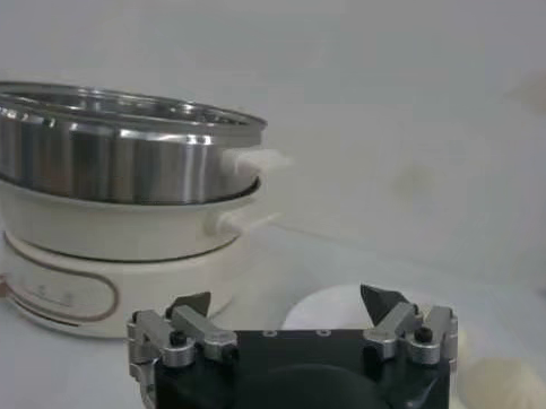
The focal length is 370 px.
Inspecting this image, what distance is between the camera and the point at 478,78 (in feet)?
1.946

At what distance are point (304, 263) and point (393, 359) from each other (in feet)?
1.517

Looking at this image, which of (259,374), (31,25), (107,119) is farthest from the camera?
(31,25)

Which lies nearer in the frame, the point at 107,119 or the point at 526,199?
the point at 107,119

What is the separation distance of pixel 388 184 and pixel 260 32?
36.2cm

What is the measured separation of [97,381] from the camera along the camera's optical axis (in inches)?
12.24

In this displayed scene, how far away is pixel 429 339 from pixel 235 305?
332mm

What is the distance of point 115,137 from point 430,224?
1.804 feet

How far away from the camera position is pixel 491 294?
2.049 ft

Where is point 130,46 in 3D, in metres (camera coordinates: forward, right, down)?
(0.757, -0.290, -0.321)

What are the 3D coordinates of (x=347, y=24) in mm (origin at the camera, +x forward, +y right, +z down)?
(645, 129, -310)

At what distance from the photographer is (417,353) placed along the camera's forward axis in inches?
5.82

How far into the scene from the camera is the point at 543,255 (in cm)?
62.0

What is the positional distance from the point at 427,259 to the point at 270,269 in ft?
0.979

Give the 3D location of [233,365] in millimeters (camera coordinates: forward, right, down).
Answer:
(144, -15, 63)

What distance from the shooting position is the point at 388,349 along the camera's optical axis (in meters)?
0.149

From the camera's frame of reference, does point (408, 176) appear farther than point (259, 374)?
Yes

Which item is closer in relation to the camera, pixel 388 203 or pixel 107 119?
pixel 107 119

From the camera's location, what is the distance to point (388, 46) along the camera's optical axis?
2.041 ft

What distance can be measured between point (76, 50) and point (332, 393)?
34.97 inches

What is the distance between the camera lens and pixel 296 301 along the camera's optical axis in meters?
0.493

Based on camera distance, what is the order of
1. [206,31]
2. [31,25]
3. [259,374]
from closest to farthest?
[259,374] → [206,31] → [31,25]

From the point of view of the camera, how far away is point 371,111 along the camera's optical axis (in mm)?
647
